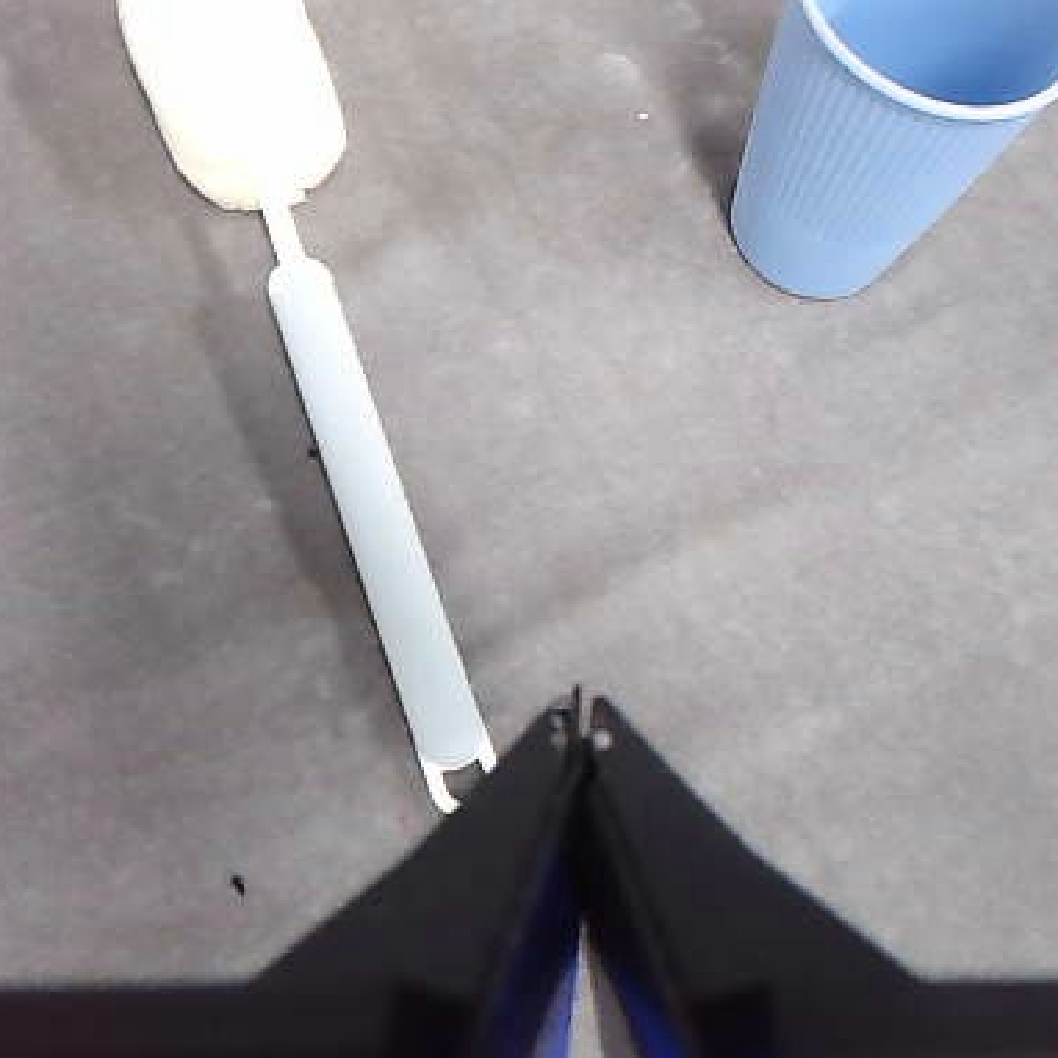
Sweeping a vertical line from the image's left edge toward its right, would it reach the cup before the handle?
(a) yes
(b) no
(b) no
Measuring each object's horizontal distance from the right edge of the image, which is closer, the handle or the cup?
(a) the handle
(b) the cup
(b) the cup
